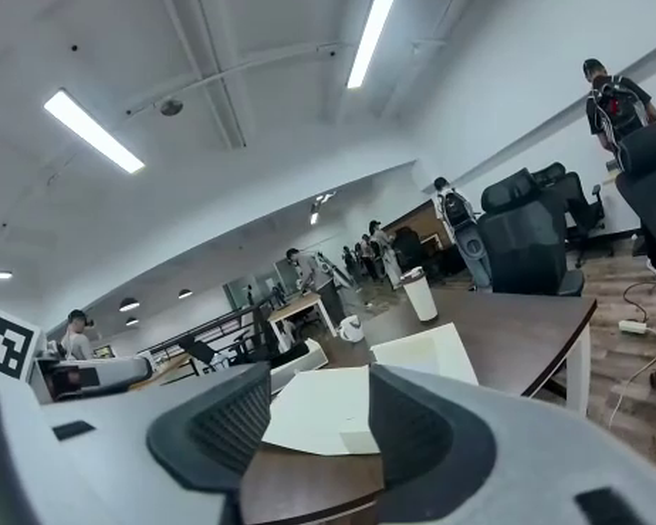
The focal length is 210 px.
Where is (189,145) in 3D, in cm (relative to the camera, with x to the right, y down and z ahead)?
(-209.3, -179.0, 263.4)

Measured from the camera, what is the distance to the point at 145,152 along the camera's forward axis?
2187 millimetres

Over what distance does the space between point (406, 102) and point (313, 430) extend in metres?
4.212

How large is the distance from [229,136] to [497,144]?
3631 millimetres

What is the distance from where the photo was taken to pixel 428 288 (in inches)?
28.05

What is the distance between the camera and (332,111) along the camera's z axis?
9.897ft

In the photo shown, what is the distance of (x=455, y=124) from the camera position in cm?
243.1

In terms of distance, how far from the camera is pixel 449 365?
36.7 centimetres

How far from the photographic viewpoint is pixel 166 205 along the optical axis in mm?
2742

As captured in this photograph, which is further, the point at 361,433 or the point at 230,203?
the point at 230,203

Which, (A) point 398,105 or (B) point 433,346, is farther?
(A) point 398,105

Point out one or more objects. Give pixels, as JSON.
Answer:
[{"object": "box", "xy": [323, 413]}]

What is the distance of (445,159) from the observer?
2914 millimetres

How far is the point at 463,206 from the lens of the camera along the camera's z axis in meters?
2.168

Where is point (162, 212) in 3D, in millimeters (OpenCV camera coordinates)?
(-2548, -777, 2726)

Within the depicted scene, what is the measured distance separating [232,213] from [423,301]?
2.951 m

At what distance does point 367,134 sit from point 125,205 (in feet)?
13.831
